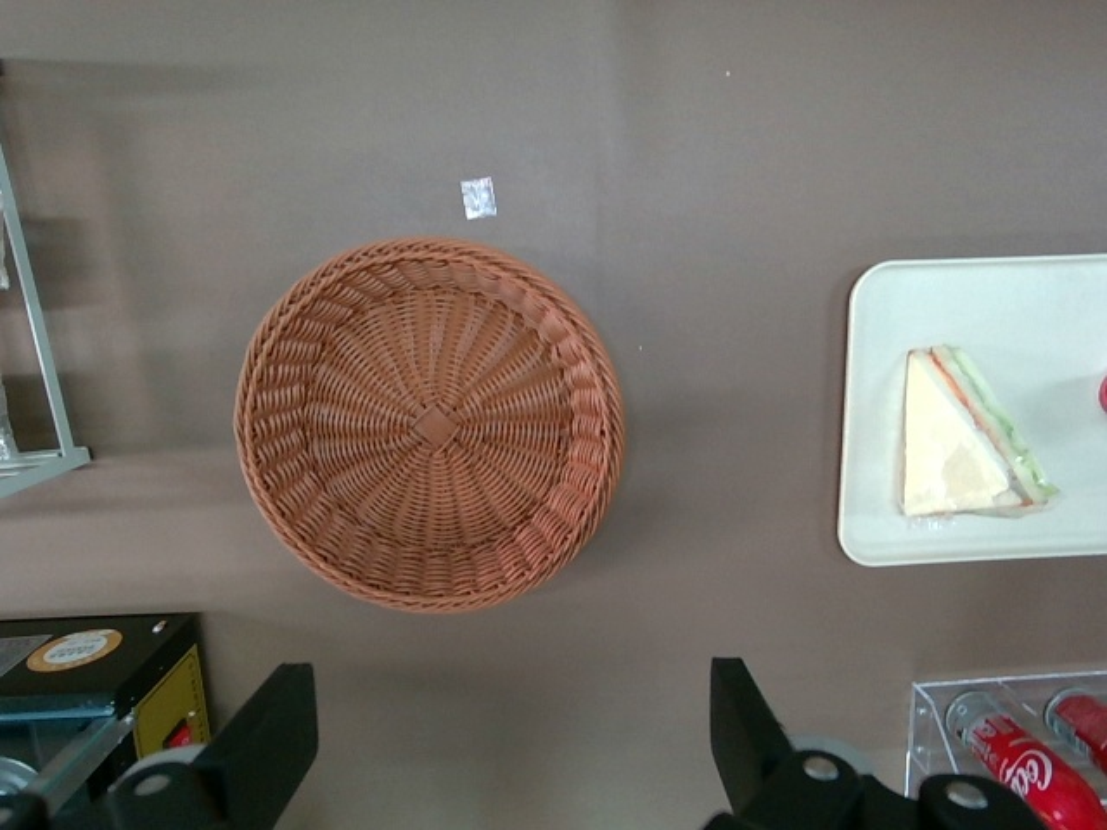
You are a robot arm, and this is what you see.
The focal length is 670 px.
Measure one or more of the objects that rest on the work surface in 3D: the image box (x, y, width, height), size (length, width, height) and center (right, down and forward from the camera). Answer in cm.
- round wicker basket: [235, 237, 389, 375], [28.3, 27.9, 6.0], [-9.3, 0.9, 53.6] cm

